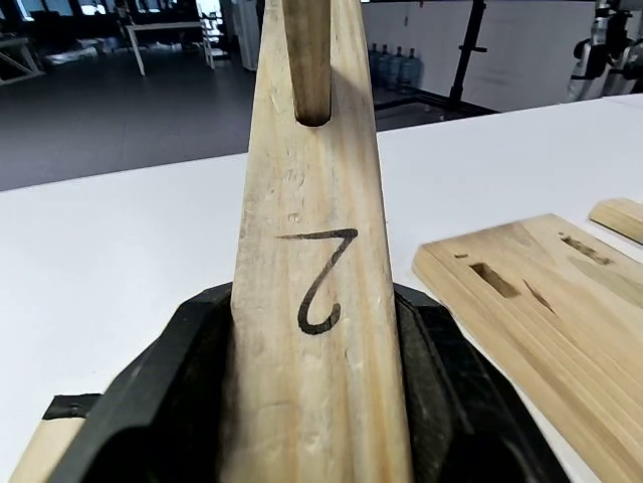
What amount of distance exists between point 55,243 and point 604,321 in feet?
1.45

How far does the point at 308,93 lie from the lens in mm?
92

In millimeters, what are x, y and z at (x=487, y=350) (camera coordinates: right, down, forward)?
(103, 54, 190)

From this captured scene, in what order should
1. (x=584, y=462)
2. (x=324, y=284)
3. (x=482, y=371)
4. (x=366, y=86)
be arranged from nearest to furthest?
1. (x=482, y=371)
2. (x=324, y=284)
3. (x=366, y=86)
4. (x=584, y=462)

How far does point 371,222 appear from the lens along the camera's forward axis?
86 millimetres

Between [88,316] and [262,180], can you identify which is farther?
[88,316]

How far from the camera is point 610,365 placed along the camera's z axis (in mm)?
161

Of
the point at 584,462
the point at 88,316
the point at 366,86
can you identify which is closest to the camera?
the point at 366,86

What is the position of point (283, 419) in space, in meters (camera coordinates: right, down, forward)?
(-0.008, 0.034, 0.067)

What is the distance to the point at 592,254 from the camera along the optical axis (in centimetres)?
23.1

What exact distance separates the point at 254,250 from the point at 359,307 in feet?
0.11

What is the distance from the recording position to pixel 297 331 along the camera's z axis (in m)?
0.07

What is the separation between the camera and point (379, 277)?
0.260 ft

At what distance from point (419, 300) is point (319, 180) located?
0.05 m

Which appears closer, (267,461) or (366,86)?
(267,461)

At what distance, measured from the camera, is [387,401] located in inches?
2.62

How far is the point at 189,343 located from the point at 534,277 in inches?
9.11

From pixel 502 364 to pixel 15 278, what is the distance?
0.38 metres

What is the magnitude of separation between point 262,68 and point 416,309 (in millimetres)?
101

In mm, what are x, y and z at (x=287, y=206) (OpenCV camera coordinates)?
(-10, -17, 90)

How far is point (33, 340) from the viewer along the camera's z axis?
8.14 inches

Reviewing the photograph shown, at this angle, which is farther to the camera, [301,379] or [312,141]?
[312,141]

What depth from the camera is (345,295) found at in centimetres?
7.7
